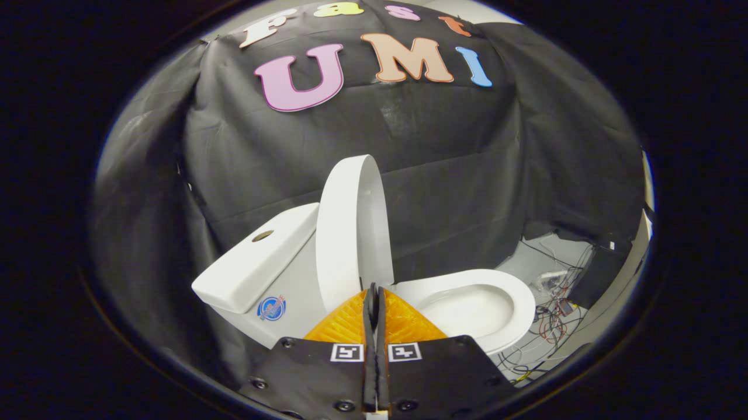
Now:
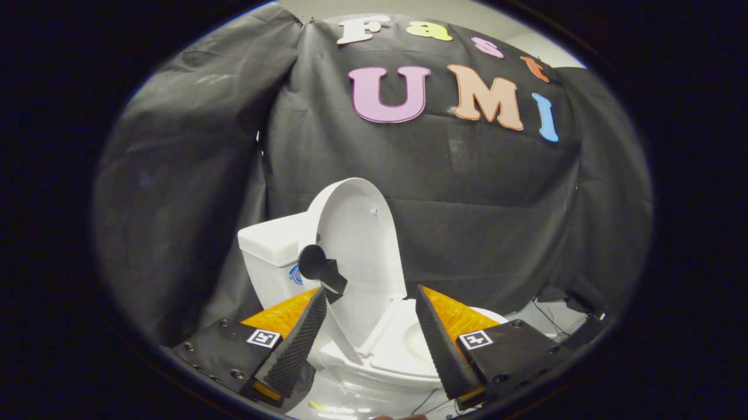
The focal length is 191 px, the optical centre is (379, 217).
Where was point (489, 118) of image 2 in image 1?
[416, 76]
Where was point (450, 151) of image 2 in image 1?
[383, 118]
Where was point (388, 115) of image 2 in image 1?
[306, 99]
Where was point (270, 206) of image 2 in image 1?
[219, 238]
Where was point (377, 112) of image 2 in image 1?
[294, 100]
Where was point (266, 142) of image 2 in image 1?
[189, 173]
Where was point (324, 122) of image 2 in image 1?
[240, 129]
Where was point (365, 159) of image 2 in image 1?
[296, 153]
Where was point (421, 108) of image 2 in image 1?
[340, 83]
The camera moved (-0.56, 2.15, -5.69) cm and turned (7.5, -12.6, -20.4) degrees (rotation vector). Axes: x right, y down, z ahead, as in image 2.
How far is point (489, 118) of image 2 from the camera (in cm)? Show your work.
Match in image 1: (416, 76)
Lens distortion: too large to triangulate
Estimated depth ≈ 54.5 cm
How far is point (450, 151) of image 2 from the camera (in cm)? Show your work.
Match in image 1: (383, 118)
Lens distortion: too large to triangulate
Estimated depth ≈ 62.9 cm
